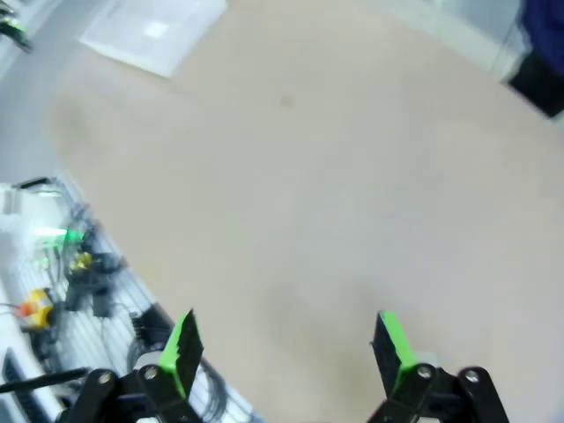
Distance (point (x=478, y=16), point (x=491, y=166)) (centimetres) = 157.8
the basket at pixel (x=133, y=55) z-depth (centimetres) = 56.1
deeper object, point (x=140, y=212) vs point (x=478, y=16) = point (x=478, y=16)
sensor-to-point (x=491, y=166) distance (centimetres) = 36.4
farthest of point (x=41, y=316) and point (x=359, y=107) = point (x=41, y=316)
